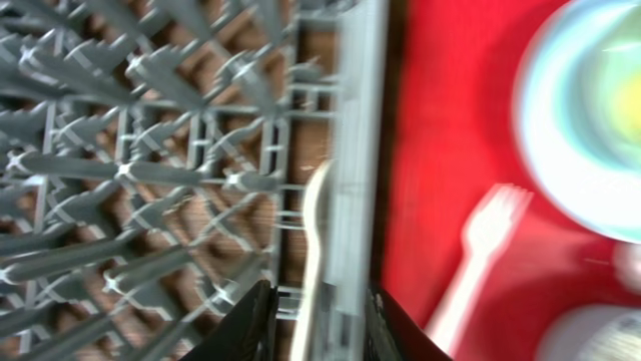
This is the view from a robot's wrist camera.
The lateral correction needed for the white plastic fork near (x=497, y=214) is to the right.
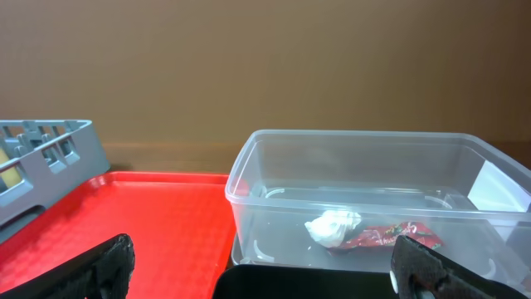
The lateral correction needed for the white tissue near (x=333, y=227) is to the right.
